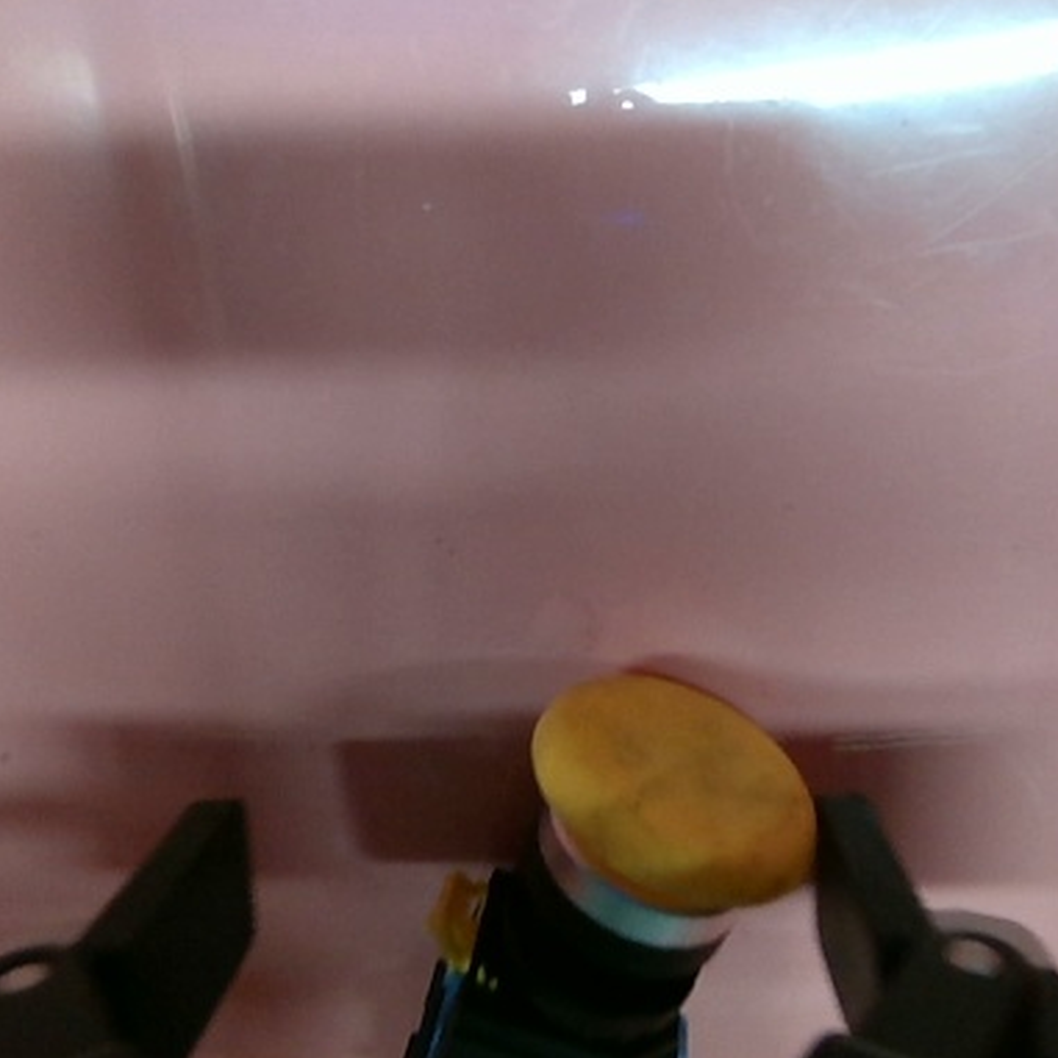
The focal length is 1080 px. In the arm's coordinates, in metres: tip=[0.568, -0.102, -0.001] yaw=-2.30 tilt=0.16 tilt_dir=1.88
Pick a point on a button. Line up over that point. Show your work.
Button: pixel (670, 795)
Going straight down, the gripper lands at: (535, 859)
Gap right in the image ≈ 0.020 m
Gap up in the image ≈ 0.021 m
Image right, in the arm's axes = (cos(yaw), sin(yaw)) = (cos(-2.30), sin(-2.30)) = (-0.666, -0.746)
Image up, in the arm's axes = (-sin(yaw), cos(yaw)) = (0.746, -0.666)
Move = gap right · image right + gap up · image up = 0.020 · (-0.666, -0.746) + 0.021 · (0.746, -0.666) = (0.002, -0.029) m
Goal = tip + move = (0.568, -0.102) + (0.002, -0.029) = (0.570, -0.131) m
Length of the move = √(0.002² + (-0.029)²) = 0.029 m
Already lined up (within 0.02 m)? 0.029 ≥ 0.02, so no
